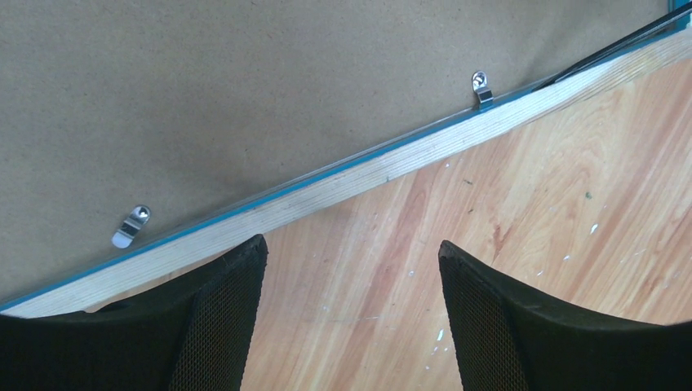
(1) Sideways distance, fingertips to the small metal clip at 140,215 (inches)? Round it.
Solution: left by 4 inches
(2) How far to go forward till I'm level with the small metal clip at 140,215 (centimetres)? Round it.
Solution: about 2 centimetres
